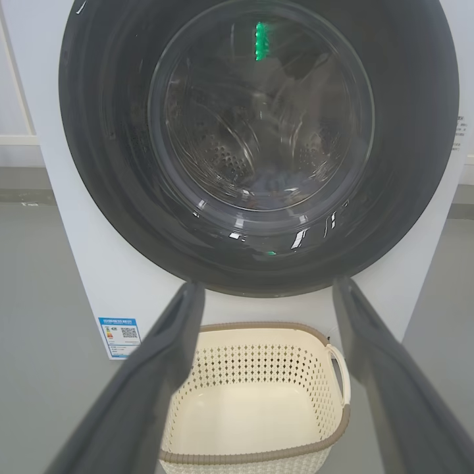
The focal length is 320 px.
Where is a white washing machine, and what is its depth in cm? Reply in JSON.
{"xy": [253, 122], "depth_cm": 43.5}
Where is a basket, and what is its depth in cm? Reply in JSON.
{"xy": [259, 403], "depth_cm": 55.7}
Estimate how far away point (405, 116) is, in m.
0.374
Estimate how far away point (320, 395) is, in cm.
51.8
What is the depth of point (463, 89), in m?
0.392
